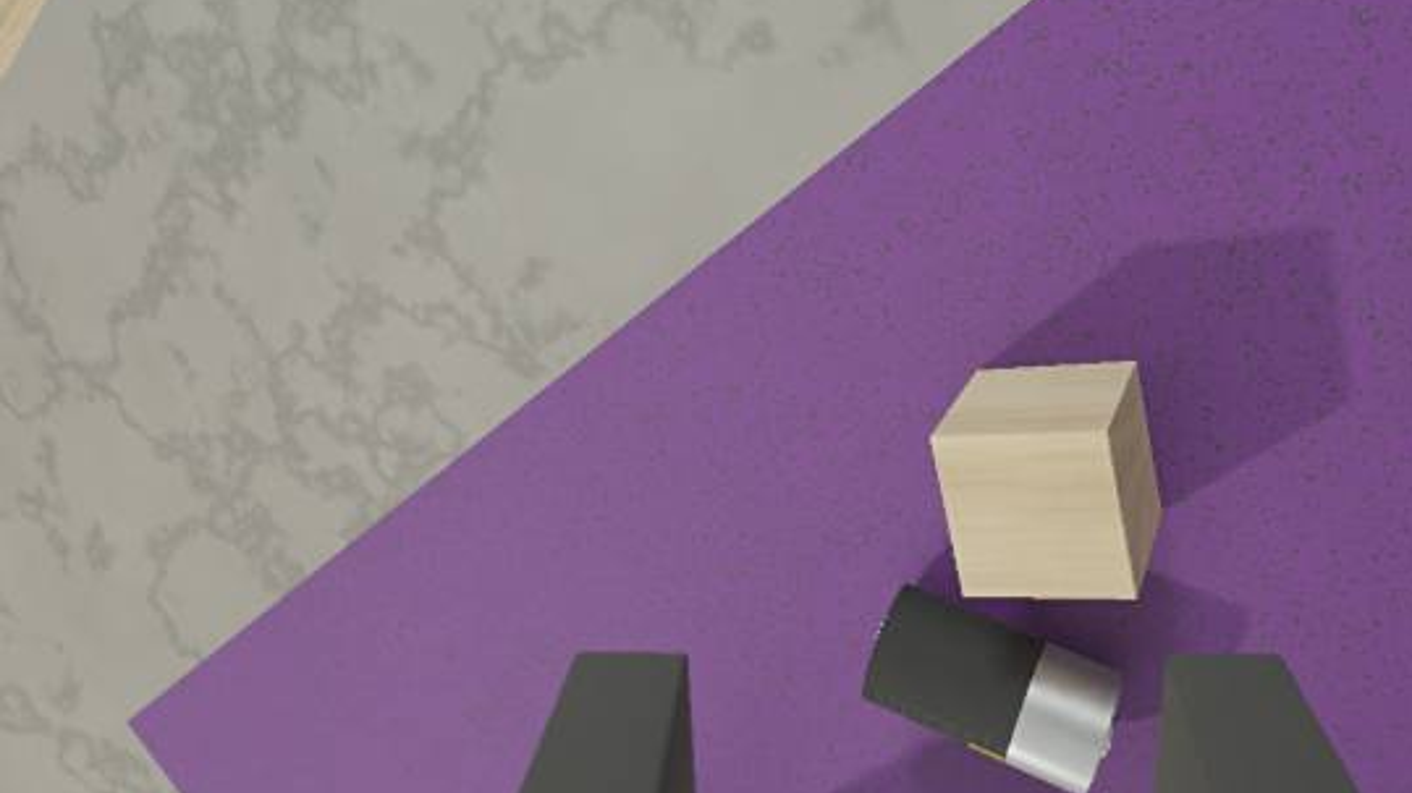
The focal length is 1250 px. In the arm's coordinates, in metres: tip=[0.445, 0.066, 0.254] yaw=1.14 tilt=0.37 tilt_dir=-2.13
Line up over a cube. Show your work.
Cube: pixel (1049, 482)
Where the gripper would land: (1188, 193)
Offset right in the image ~ -0.018 m
Offset up in the image ~ -0.048 m
Image right, in the arm's axes = (cos(yaw), sin(yaw)) = (cos(1.14), sin(1.14)) = (0.418, 0.909)
Image up, in the arm's axes = (-sin(yaw), cos(yaw)) = (-0.909, 0.418)
Move = offset right * image right + offset up * image up = -0.018 * (0.418, 0.909) + (-0.048) * (-0.909, 0.418) = (0.036, -0.036) m
Target = tip + move = (0.445, 0.066) + (0.036, -0.036) = (0.481, 0.030) m
Distance to move = sqrt(0.036**2 + (-0.036)**2) = 0.051 m
Lined up already (within 0.02 m)? 0.051 >= 0.02, so no
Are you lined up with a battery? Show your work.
Battery: pixel (994, 689)
Where the gripper would land: (1188, 193)
Offset right in the image ~ -0.029 m
Offset up in the image ~ -0.102 m
Image right, in the arm's axes = (cos(yaw), sin(yaw)) = (cos(1.14), sin(1.14)) = (0.418, 0.909)
Image up, in the arm's axes = (-sin(yaw), cos(yaw)) = (-0.909, 0.418)
Move = offset right * image right + offset up * image up = -0.029 * (0.418, 0.909) + (-0.102) * (-0.909, 0.418) = (0.081, -0.069) m
Target = tip + move = (0.445, 0.066) + (0.081, -0.069) = (0.526, -0.003) m
Distance to move = sqrt(0.081**2 + (-0.069)**2) = 0.106 m
Lined up (within 0.02 m)? 0.106 >= 0.02, so no
